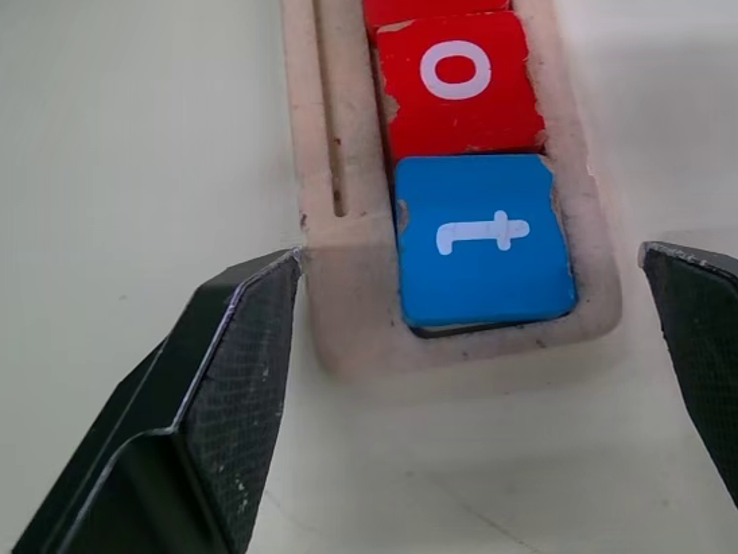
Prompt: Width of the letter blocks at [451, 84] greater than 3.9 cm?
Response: no

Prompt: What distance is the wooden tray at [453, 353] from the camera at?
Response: approx. 10.1 cm

